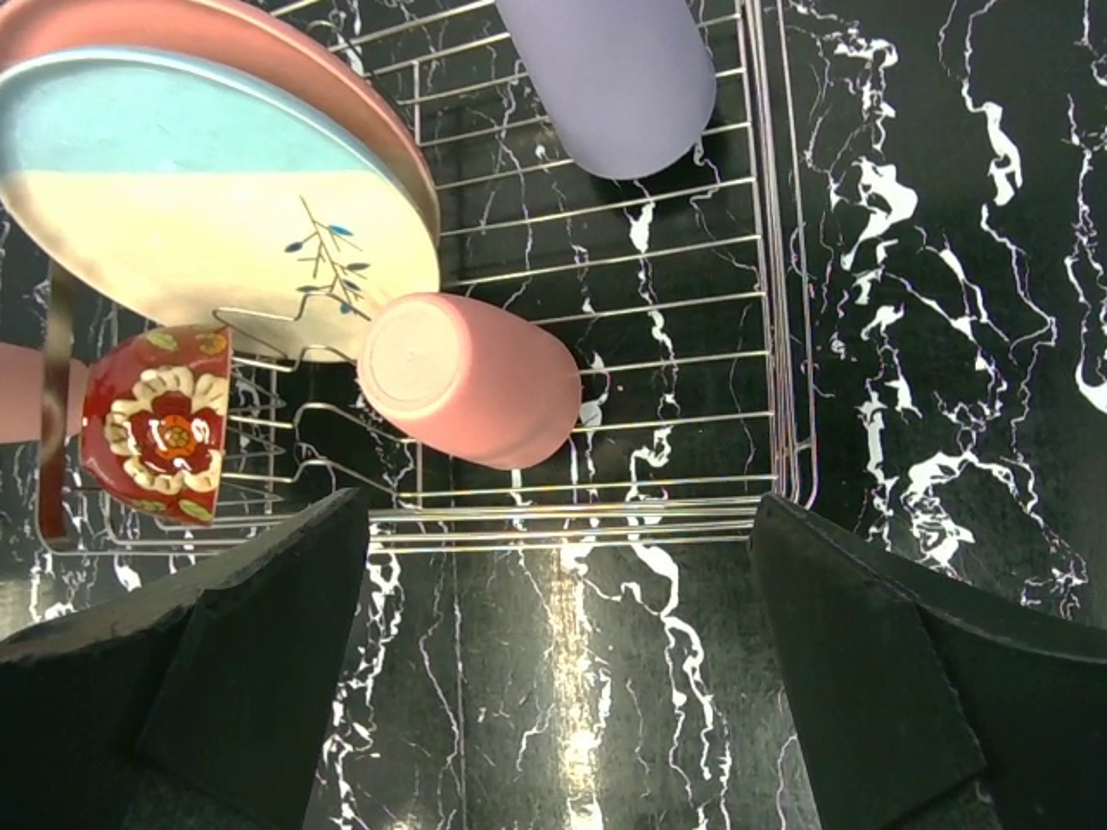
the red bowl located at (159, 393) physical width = 68 millimeters
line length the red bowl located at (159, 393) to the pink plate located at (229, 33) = 169 millimeters
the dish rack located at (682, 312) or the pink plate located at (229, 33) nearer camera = The pink plate
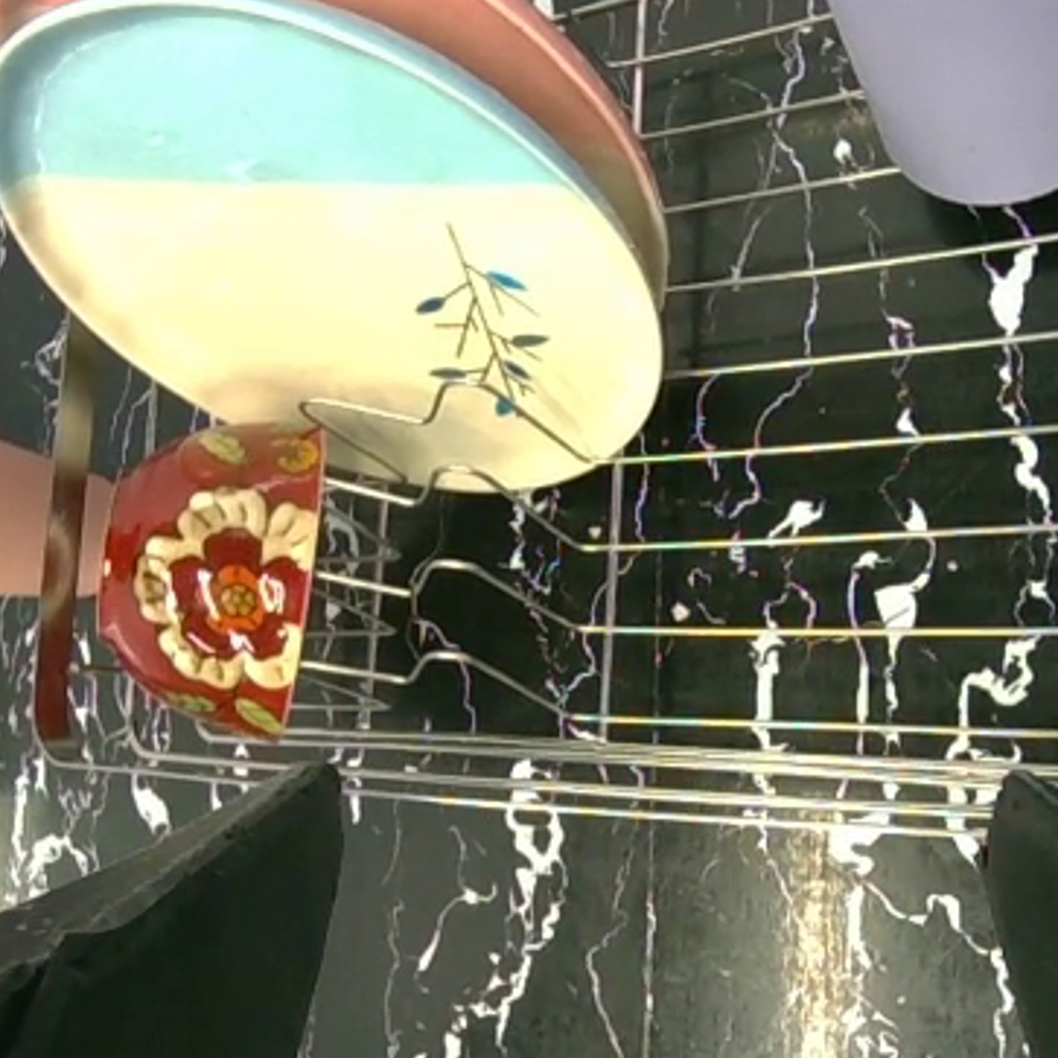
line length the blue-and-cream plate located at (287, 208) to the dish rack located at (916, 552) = 219 millimeters
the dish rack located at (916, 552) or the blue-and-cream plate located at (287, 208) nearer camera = The blue-and-cream plate
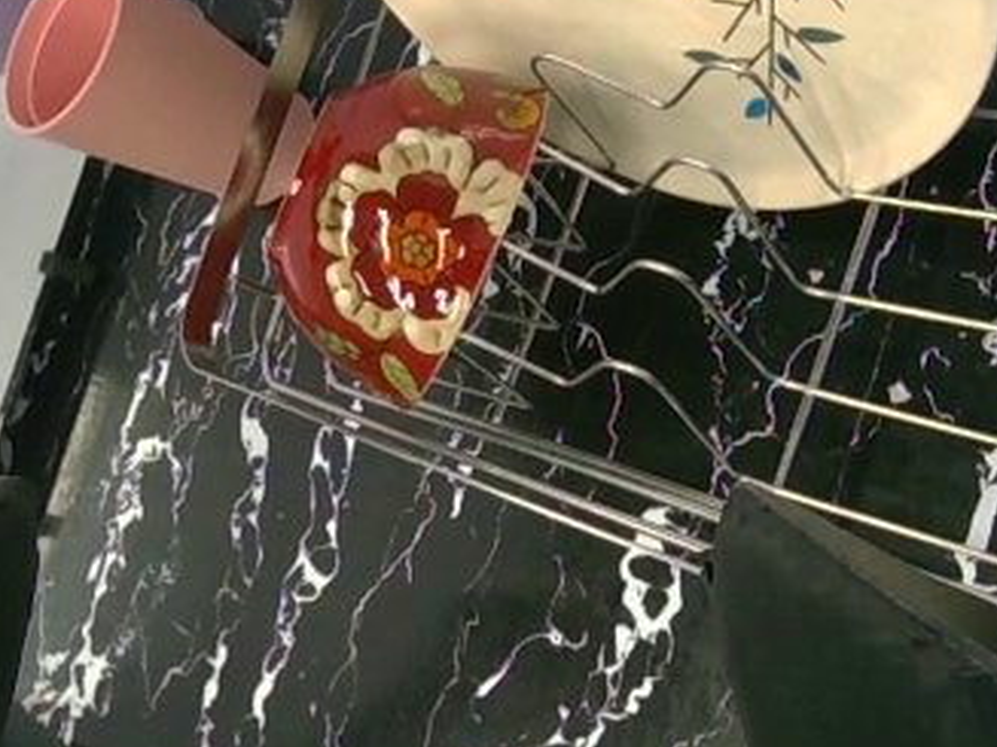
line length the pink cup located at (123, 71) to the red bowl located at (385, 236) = 194 millimeters
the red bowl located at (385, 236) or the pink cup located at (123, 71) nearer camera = The red bowl
